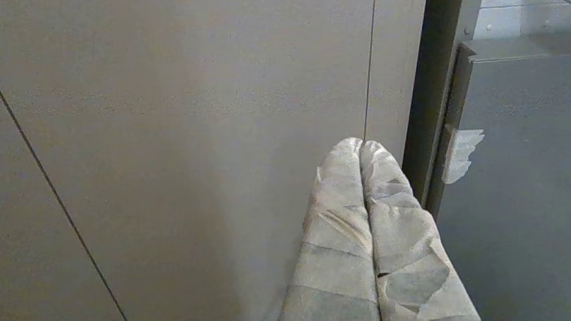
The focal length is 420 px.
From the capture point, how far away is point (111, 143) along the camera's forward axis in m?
0.570

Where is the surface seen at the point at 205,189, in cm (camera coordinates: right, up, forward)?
(-11.4, -4.2, 62.2)

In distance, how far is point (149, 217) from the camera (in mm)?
647

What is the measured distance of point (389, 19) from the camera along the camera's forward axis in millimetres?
512

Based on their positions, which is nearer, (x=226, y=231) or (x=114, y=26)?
(x=114, y=26)

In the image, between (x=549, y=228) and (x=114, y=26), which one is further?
(x=549, y=228)

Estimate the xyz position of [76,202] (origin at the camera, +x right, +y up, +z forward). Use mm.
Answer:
(-295, -60, 622)

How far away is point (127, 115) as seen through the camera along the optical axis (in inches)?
21.56

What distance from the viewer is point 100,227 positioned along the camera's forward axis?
25.81 inches

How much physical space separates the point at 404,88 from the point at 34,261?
620mm

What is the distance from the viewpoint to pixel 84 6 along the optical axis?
468mm

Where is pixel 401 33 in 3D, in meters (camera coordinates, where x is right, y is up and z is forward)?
(0.146, 0.160, 0.524)

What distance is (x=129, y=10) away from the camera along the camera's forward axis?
1.552 ft

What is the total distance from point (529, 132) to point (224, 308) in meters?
0.616

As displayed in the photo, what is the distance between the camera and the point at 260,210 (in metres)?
0.674

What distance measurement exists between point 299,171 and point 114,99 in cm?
26.4

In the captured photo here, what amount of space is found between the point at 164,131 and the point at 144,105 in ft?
0.133

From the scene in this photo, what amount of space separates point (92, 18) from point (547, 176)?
0.652 m

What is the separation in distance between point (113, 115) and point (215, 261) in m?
0.302

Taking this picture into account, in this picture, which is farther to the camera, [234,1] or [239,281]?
[239,281]

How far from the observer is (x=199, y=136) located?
0.568m
